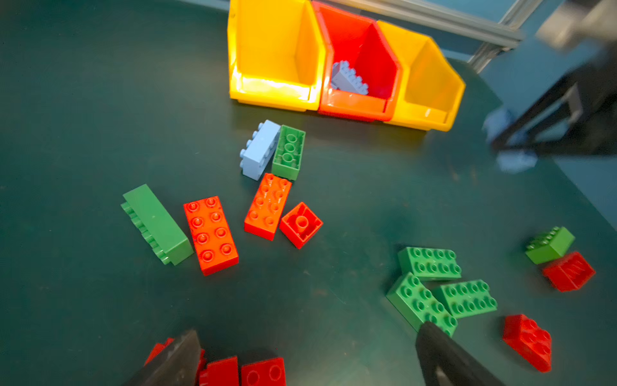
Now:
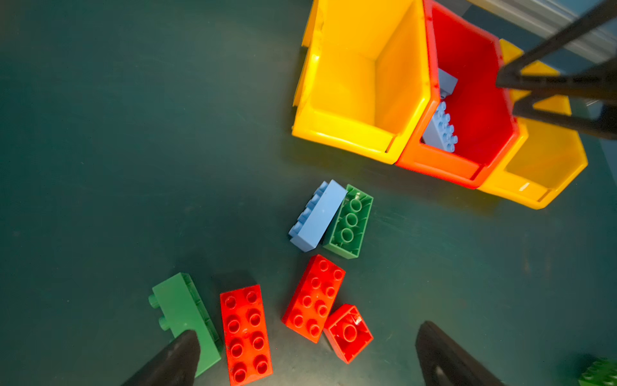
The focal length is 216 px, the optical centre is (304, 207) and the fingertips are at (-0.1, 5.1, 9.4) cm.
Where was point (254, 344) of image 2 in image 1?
[217, 234]
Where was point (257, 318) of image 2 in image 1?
[218, 216]
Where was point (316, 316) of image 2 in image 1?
[270, 212]
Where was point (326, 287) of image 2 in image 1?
[276, 192]
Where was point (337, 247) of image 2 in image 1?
[280, 165]
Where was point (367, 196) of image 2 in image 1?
[299, 131]
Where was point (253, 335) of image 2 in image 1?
[216, 228]
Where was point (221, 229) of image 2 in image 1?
[182, 171]
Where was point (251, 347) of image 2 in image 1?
[215, 236]
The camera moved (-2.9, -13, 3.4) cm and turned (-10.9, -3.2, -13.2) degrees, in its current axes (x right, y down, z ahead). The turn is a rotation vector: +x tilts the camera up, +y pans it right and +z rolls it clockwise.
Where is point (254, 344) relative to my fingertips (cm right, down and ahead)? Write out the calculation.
Same point in image 1: (217, 234)
Lens distortion: small
With the camera's turn undone = (217, 234) rotated by (10.9, 3.2, 13.2) degrees = (231, 174)
Parallax in y = 174 − 344 = -170 px
Pixels from centre = 174 − 207 = -33 px
Depth = (focal length × move down − pixels from centre × move ahead) ÷ parallax = (216 × (-13) − (-33) × 3.4) ÷ (-170) = (-2808 − (-112.2)) ÷ (-170) = -2695.8 ÷ (-170) = 15.9 cm
Right of the camera ≈ -3.7 cm
Down from the camera ≈ 9.4 cm
From the fingertips = (right, down, depth) − fingertips = (-3.7, 9.4, 15.9) − (-0.1, 5.1, 9.4) = (-3.6, 4.3, 6.5) cm
Between the fingers? no
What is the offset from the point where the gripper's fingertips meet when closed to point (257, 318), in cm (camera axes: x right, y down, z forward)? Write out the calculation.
Same point in image 1: (218, 216)
Lens distortion: small
With the camera's turn undone = (218, 216) rotated by (10.9, 3.2, 13.2) degrees = (235, 157)
Parallax in y = 157 − 318 = -161 px
Pixels from centre = 157 − 207 = -50 px
Depth = (focal length × move down − pixels from centre × move ahead) ÷ parallax = (216 × (-13) − (-50) × 3.4) ÷ (-161) = (-2808 − (-170)) ÷ (-161) = -2638 ÷ (-161) = 16.4 cm
Right of the camera ≈ -3.6 cm
Down from the camera ≈ 7.8 cm
From the fingertips = (right, down, depth) − fingertips = (-3.6, 7.8, 16.4) − (-0.1, 5.1, 9.4) = (-3.5, 2.7, 7.0) cm
Between the fingers? no
